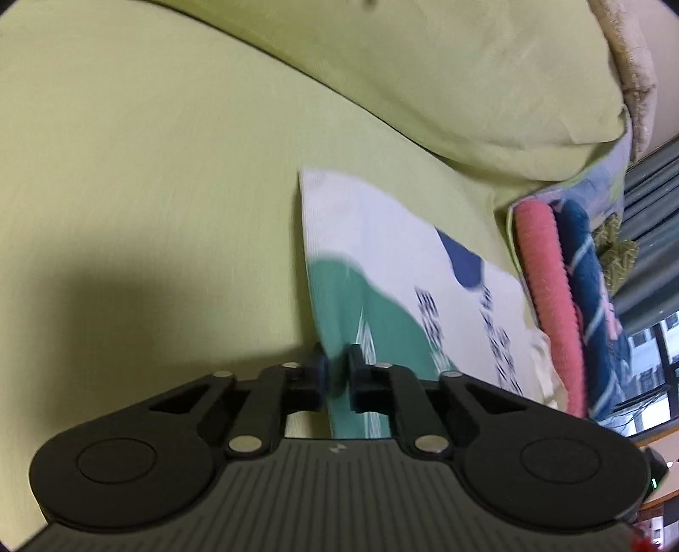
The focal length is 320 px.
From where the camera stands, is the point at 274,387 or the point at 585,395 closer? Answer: point at 274,387
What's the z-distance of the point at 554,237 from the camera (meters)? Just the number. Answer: 0.566
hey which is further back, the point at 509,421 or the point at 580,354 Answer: point at 580,354
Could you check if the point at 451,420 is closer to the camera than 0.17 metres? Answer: yes
